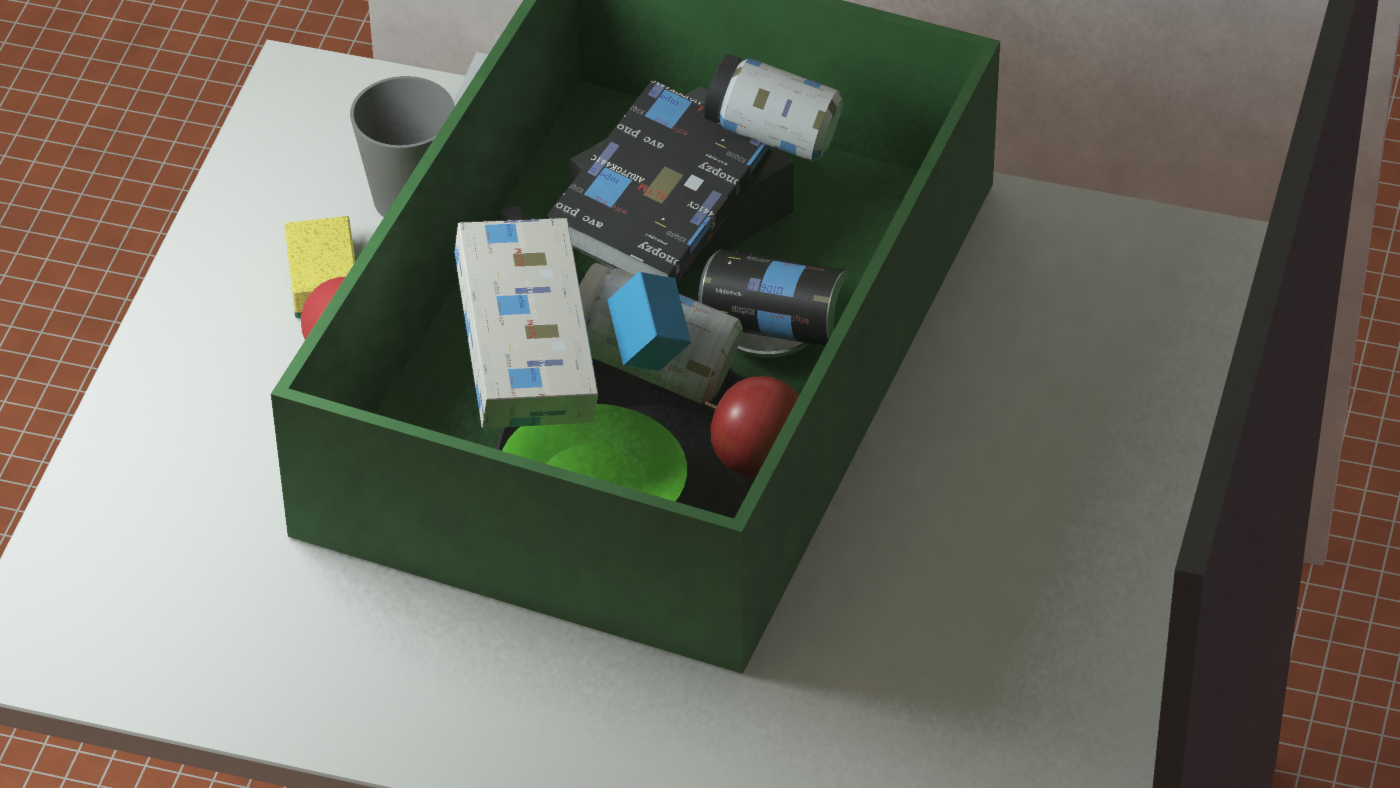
distance camera to the sponge at (317, 254) = 3.77 m
estimated 3D distance, the book at (659, 186) to the block at (649, 321) = 0.24 m
depth to the block at (649, 321) = 3.52 m
sensor-to-point (983, 195) distance = 3.85 m
line length the can at (777, 295) to the sponge at (317, 254) = 0.41 m
point (531, 5) → point (1196, 586) length = 1.05 m
point (32, 9) → point (341, 242) length = 1.51 m
